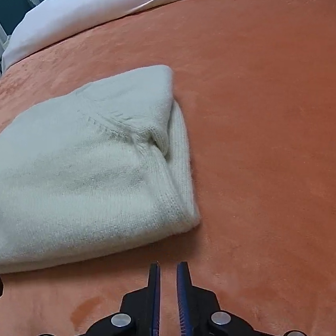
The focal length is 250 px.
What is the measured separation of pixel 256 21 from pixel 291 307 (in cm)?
60.7

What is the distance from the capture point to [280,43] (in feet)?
1.29

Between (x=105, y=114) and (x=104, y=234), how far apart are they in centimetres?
11.5

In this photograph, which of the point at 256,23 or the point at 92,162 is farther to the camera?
the point at 256,23

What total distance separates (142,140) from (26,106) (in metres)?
0.42

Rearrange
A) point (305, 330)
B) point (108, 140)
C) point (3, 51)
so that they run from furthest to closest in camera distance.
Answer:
point (3, 51), point (108, 140), point (305, 330)

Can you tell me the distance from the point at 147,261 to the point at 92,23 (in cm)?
93.7

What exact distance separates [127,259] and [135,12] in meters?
0.92

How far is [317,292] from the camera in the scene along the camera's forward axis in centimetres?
13.2

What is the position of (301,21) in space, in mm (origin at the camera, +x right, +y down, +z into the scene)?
(340, -401, 487)

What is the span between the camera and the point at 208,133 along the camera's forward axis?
258mm

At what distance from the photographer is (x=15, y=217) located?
0.17 meters

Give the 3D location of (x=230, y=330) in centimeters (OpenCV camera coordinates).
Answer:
(2.1, 5.2, 6.5)

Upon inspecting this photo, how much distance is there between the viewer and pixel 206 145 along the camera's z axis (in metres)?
0.25

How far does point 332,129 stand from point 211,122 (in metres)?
0.14

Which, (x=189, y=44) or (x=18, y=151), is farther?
(x=189, y=44)

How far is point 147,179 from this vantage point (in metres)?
0.17

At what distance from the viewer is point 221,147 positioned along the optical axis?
24.1 cm

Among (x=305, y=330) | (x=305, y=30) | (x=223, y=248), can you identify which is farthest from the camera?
(x=305, y=30)

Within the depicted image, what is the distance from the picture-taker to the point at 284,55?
355mm

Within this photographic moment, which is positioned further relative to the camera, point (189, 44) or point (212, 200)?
point (189, 44)

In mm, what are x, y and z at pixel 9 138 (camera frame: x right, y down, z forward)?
(-185, -43, 246)

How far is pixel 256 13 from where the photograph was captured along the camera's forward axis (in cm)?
55.1
